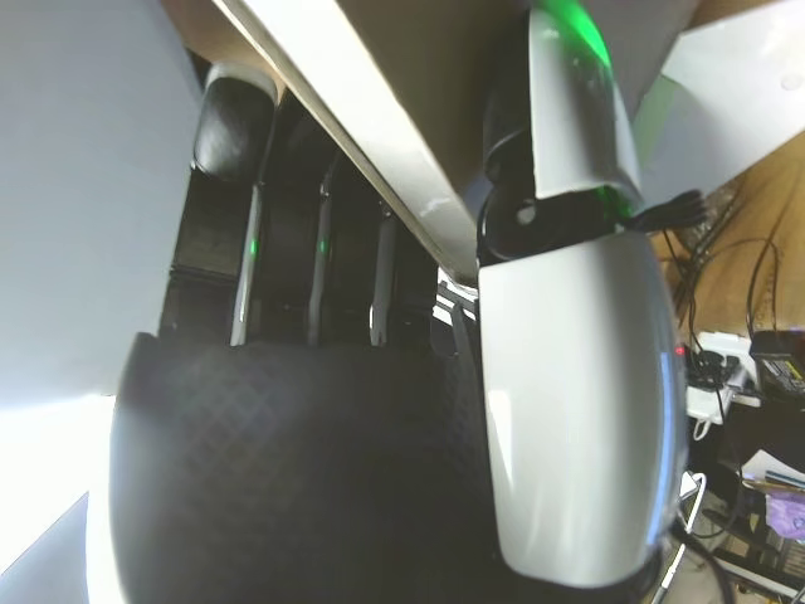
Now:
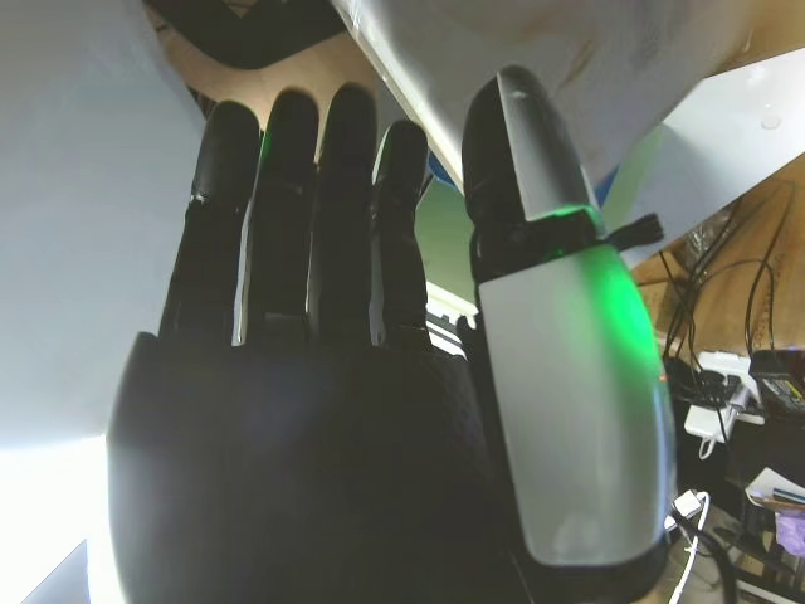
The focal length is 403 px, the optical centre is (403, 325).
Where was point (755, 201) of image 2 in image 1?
[760, 180]
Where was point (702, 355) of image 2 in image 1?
[701, 335]
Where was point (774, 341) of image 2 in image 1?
[776, 321]
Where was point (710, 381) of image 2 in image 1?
[708, 362]
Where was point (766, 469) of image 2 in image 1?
[760, 452]
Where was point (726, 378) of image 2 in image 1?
[725, 358]
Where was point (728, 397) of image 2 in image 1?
[726, 378]
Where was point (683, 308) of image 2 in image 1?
[684, 288]
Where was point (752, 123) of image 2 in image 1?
[772, 83]
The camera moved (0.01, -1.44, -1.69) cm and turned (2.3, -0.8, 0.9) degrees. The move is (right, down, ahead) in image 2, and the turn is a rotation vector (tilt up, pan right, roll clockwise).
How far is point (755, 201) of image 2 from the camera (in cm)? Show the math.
Same point in image 1: (760, 180)
Lens distortion: too large to triangulate
Depth by eye ≈ 64.2 cm
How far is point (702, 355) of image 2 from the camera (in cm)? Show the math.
Same point in image 1: (701, 335)
Lens distortion: too large to triangulate
Depth by eye ≈ 63.8 cm
